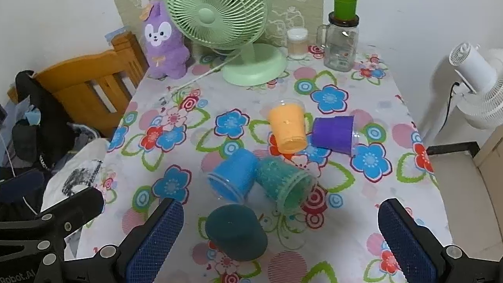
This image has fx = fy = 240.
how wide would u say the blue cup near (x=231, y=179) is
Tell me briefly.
6 centimetres wide.

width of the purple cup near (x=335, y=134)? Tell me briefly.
Close to 8 centimetres.

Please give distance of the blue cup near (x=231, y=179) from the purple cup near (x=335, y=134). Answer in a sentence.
That's roughly 19 centimetres.

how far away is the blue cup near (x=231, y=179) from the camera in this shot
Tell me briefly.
About 35 centimetres.

